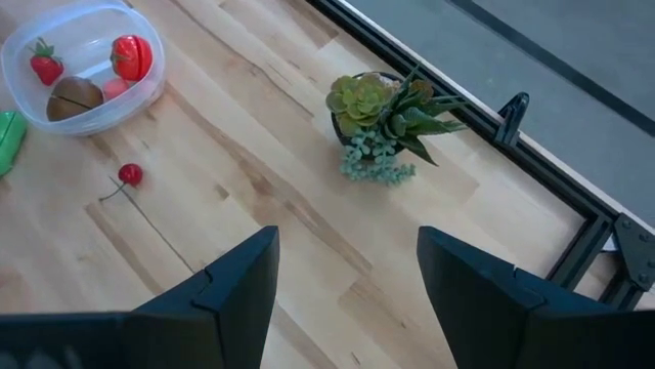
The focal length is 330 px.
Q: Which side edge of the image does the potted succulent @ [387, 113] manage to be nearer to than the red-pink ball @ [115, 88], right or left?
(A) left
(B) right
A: B
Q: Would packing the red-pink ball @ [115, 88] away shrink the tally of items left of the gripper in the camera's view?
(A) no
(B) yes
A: B
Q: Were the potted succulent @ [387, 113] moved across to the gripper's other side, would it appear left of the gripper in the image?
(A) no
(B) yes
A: B
